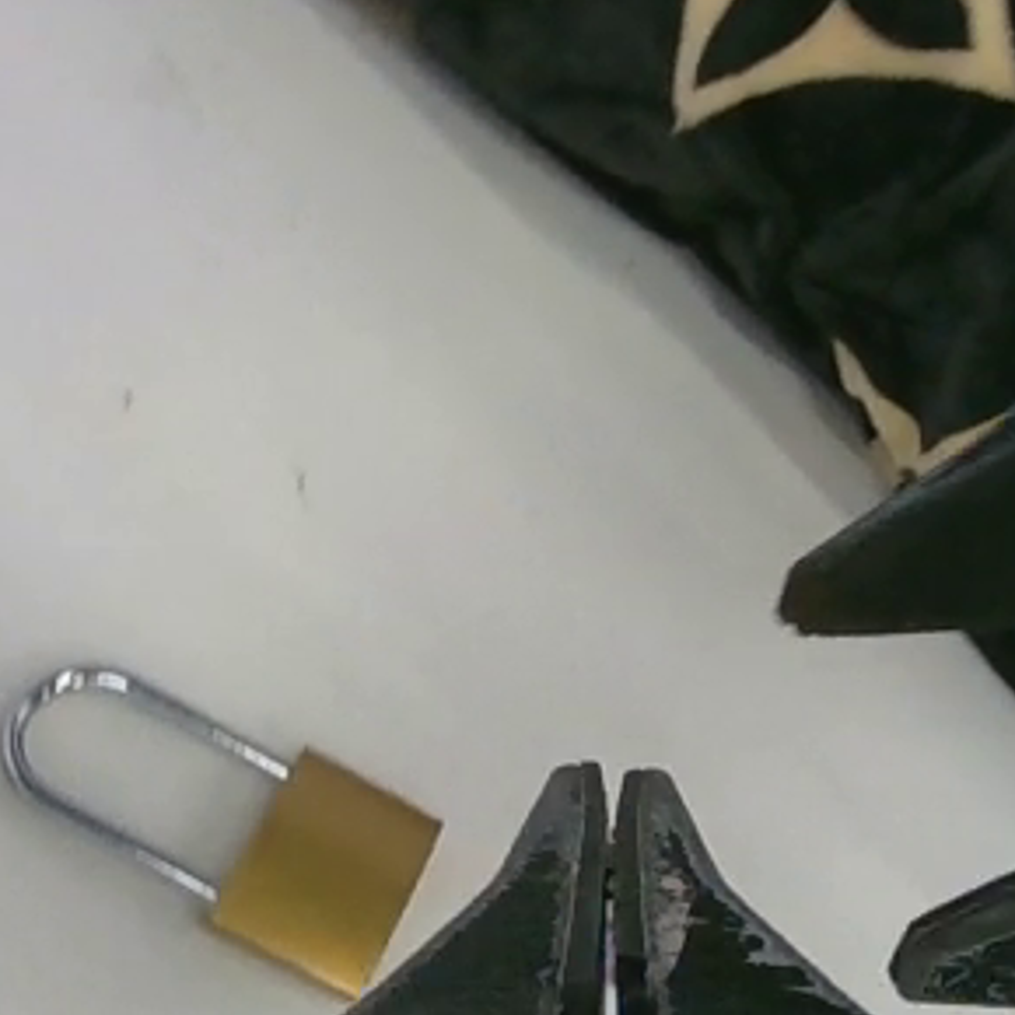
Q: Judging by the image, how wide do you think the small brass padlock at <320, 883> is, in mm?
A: 45 mm.
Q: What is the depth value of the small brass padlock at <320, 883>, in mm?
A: 355 mm.
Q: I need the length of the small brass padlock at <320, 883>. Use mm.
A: 112 mm.
